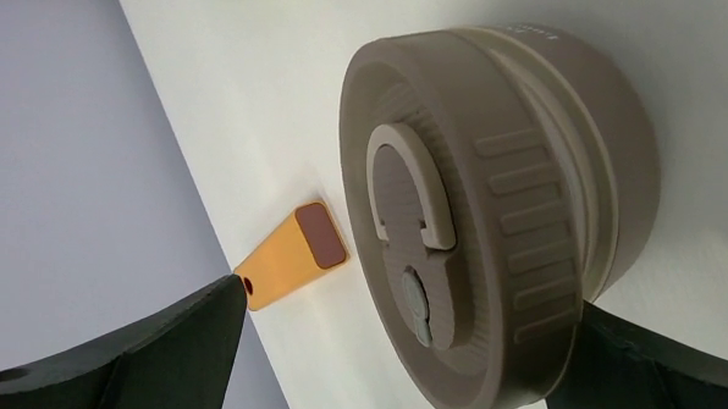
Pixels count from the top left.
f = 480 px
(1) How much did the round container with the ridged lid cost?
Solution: I can't tell its price from the photo.
(2) Where does the point at pixel (513, 176) sit laterally compared with the fingertips?
Solution: My estimate is 2.6 centimetres right.
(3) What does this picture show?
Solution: A round brownish-grey container with a ridged lid lies on a white surface near a small orange object with a brown patch, with dark gripper fingers at the bottom edge.
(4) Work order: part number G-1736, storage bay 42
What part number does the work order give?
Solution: G-1736
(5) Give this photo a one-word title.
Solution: Tabletop
